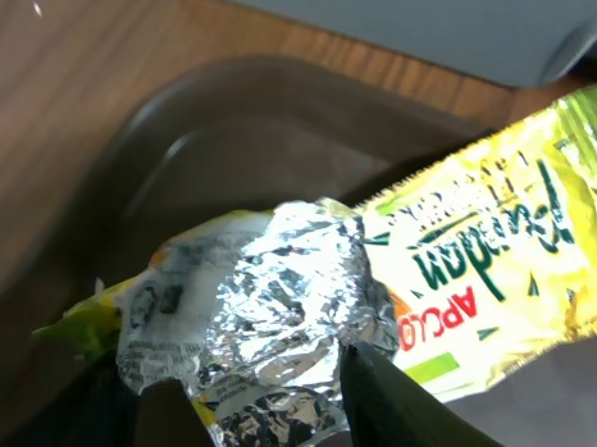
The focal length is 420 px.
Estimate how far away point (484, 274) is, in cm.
10.3
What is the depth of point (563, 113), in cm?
11.3
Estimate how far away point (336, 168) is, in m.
0.139
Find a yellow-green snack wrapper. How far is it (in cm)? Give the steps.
Position in the image: (506, 236)
Opposite edges: (462, 150), (558, 342)
Size in the image = sqrt((558 - 462)^2 + (342 - 150)^2) = 215 px
Physical size: about 5.4 cm
Distance = focal length * physical size / size in the image = 420 * 5.4 / 215 = 10.5 cm
